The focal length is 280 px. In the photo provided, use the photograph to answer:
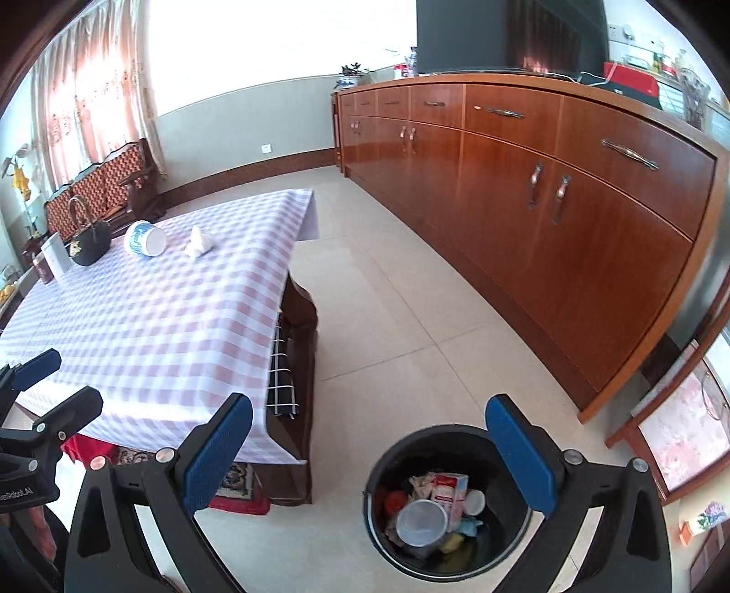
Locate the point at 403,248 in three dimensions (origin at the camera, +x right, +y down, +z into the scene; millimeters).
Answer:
(158, -298, 1234)

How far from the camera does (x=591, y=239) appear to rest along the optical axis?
46.5 centimetres

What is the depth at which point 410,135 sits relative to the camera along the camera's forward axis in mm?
1044

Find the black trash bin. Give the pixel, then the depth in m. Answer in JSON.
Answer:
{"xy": [393, 460], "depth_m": 0.364}

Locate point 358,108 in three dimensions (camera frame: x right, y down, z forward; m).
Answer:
(-0.062, -1.331, 1.453)

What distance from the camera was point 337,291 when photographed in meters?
1.024

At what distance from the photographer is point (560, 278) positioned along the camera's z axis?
0.591 m

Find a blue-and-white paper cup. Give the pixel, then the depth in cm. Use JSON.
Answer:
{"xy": [144, 239], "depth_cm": 36.1}

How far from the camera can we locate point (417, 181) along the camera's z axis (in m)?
1.133

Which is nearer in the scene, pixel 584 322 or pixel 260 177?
pixel 584 322

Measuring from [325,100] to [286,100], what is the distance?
37.4 cm

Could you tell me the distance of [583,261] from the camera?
19.87 inches

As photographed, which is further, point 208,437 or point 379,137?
point 379,137

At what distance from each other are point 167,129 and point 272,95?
1047 mm

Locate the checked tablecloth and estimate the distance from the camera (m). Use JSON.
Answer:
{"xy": [151, 309], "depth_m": 0.283}

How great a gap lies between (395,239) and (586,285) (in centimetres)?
92.3

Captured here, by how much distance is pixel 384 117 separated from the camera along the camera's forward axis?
3.912 ft

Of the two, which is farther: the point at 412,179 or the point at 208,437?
the point at 412,179

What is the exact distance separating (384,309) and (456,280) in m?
0.324

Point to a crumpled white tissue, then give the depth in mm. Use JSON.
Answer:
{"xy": [198, 241], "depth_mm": 354}

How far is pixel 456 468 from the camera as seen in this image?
0.452 m
